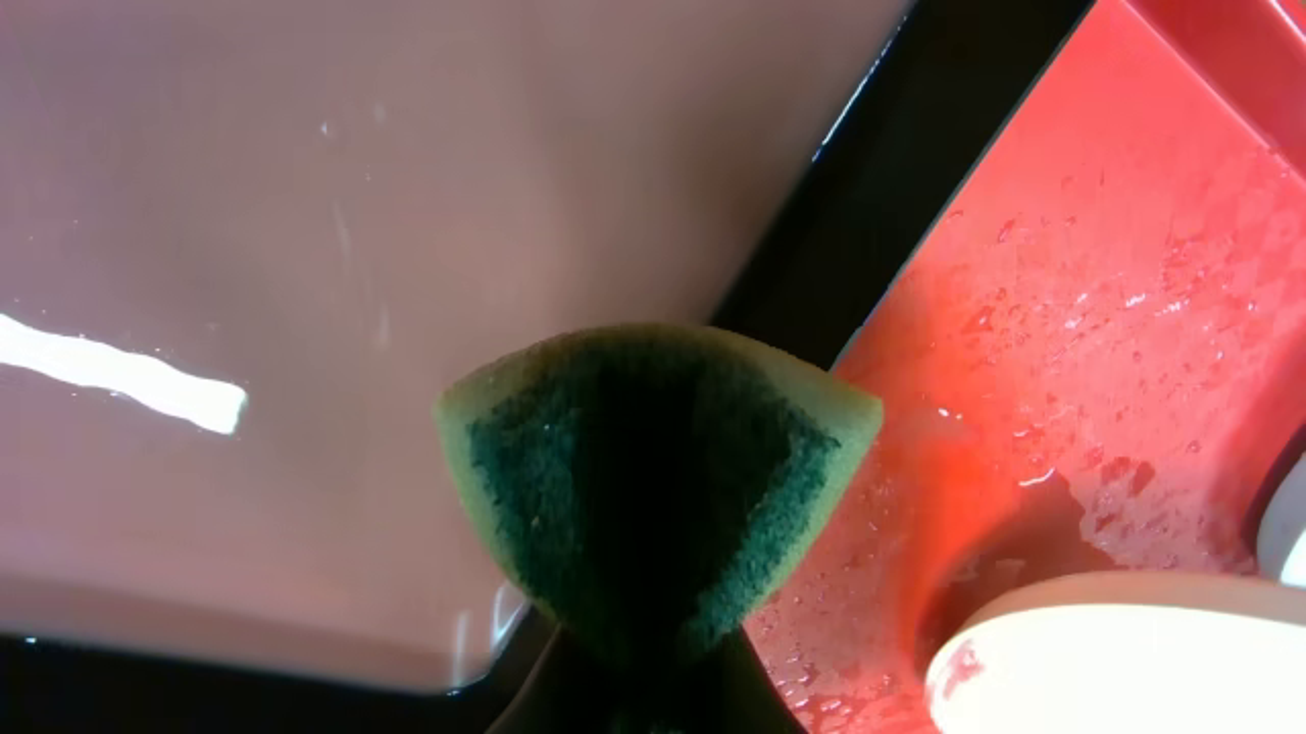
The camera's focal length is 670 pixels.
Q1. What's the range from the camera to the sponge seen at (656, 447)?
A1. 0.075 m

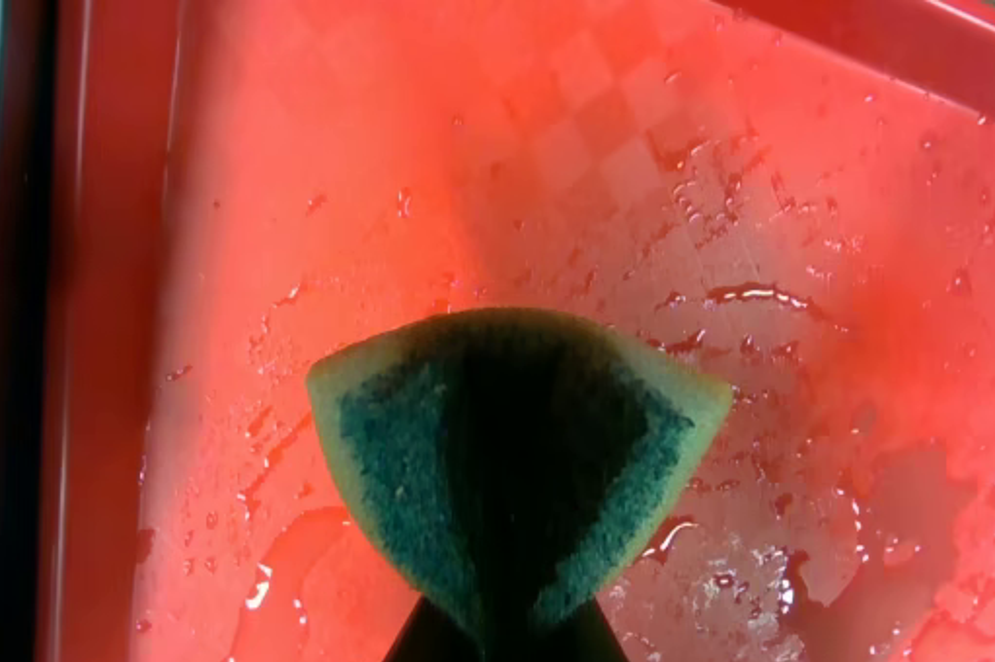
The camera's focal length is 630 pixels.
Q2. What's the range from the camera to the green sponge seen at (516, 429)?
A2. 0.079 m

